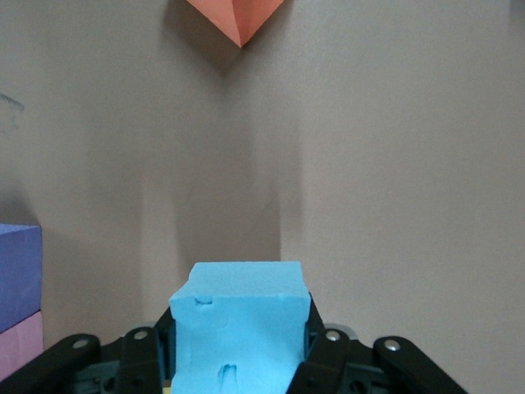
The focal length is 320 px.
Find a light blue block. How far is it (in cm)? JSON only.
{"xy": [239, 313], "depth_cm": 12.8}
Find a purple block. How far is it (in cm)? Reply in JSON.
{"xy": [20, 241], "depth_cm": 20.0}
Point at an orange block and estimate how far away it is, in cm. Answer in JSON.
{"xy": [239, 18], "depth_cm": 17.9}
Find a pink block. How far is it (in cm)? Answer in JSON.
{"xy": [22, 341], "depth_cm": 20.5}
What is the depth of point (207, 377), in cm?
12.9
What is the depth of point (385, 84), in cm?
21.8
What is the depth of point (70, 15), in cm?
21.1
